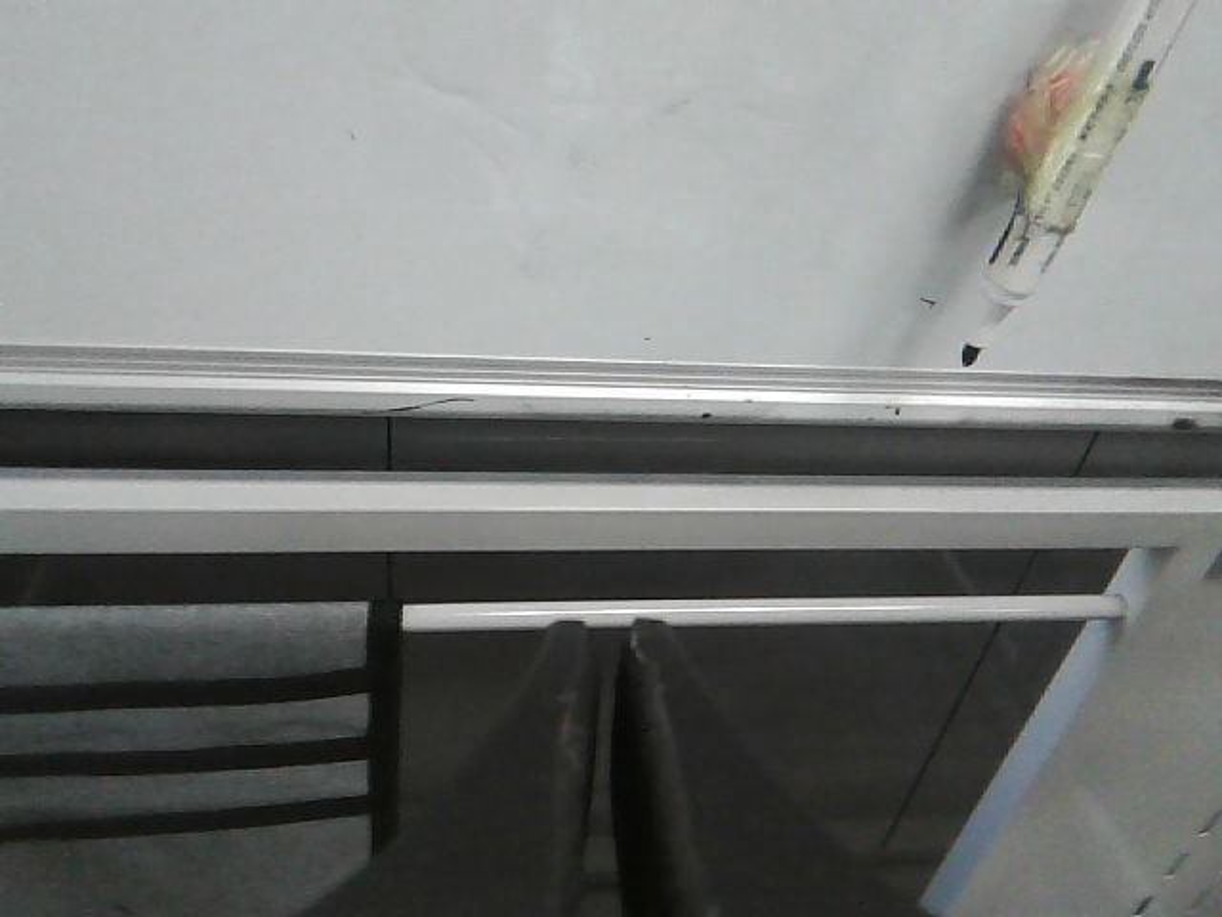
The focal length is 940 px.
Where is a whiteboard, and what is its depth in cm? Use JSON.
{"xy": [592, 180], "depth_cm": 24.6}
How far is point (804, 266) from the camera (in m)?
0.270
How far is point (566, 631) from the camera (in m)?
0.107
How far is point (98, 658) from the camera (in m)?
0.316
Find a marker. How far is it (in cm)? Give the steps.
Pixel: (1083, 96)
Edge pixels: (1006, 143), (1092, 190)
Size in pixels = sqrt((1092 - 1006)^2 + (190 - 143)^2) = 98 px
Actual size: about 2.5 cm
Depth = focal length * actual size / size in pixels = 940 * 2.5 / 98 = 24.0 cm
